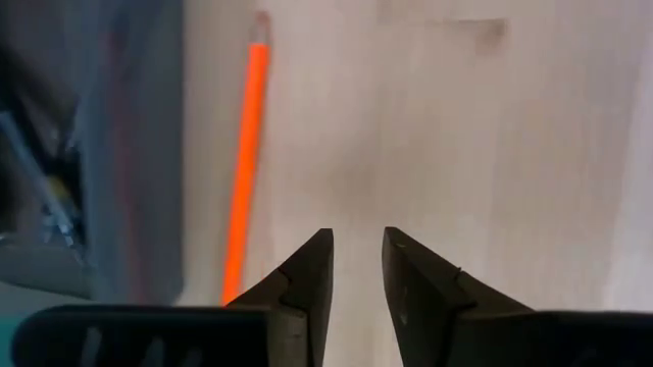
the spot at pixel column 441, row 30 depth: 12.2 centimetres
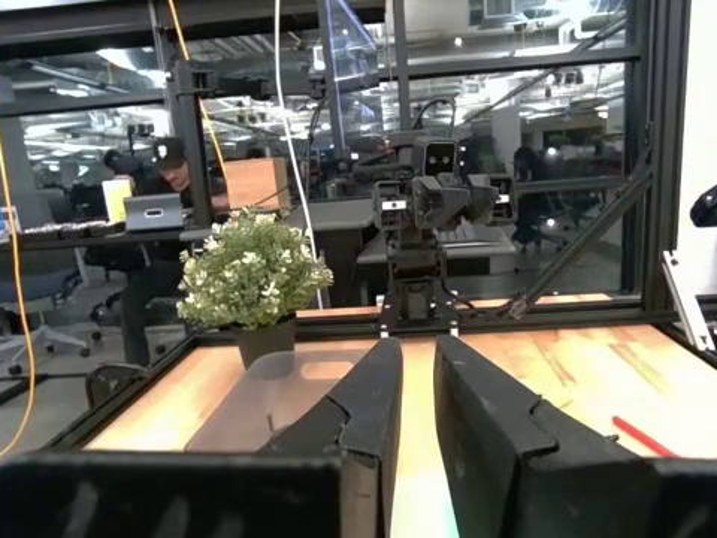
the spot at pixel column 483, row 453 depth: 7.3 centimetres
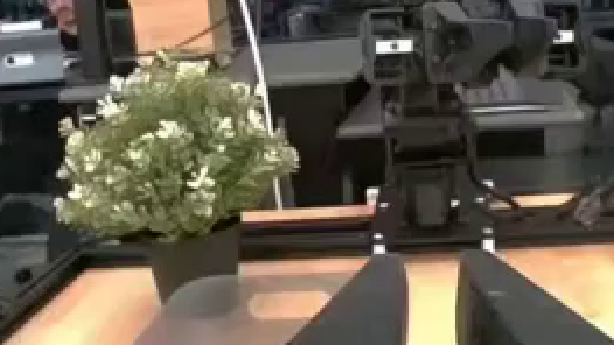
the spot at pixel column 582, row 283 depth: 65.8 centimetres
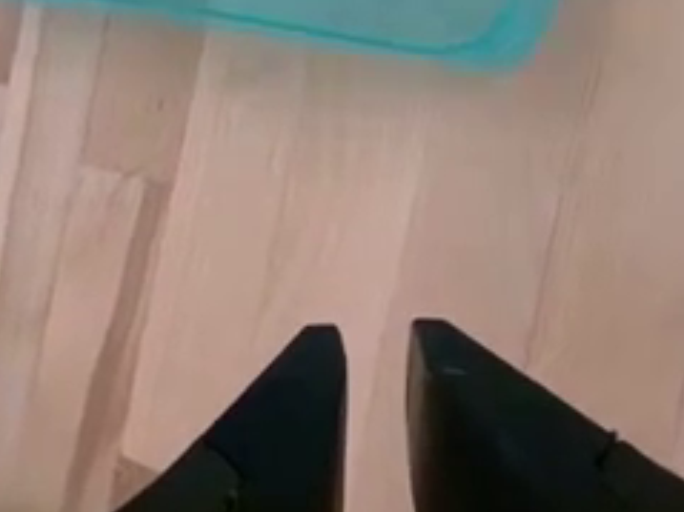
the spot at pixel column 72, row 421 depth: 37.0 centimetres
